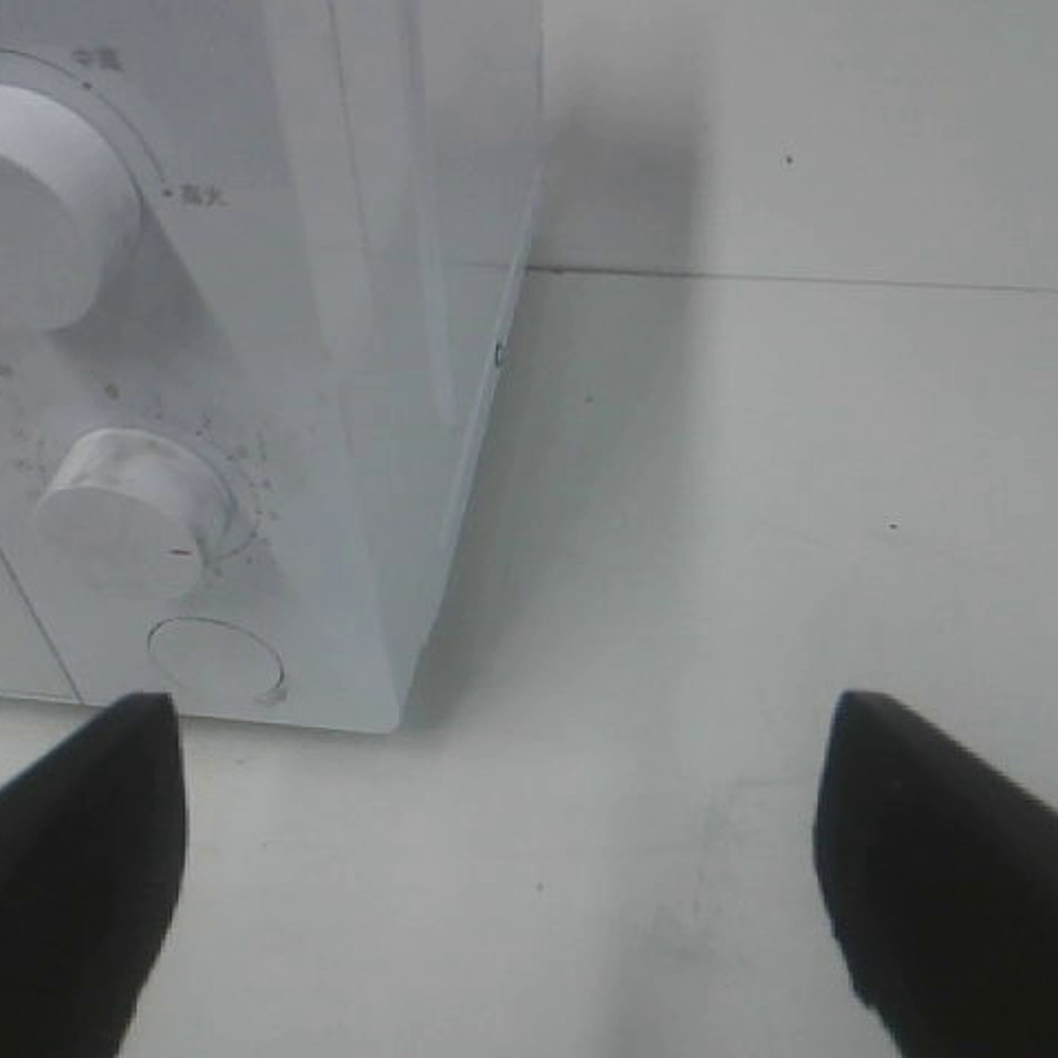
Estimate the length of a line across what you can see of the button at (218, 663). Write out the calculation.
True size: about 3.8 cm
Opposite edges: (151, 633), (283, 692)
Size in the image = sqrt((283 - 151)^2 + (692 - 633)^2) = 145 px
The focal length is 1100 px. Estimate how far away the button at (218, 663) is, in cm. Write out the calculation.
Distance = focal length * true size / size in the image = 1100 * 3.8 / 145 = 28.8 cm
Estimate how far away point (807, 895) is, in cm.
28.5
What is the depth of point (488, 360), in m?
0.397
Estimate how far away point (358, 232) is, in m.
0.222
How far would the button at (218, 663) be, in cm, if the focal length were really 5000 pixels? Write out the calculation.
Distance = focal length * true size / size in the image = 5000 * 3.8 / 145 = 131.0 cm
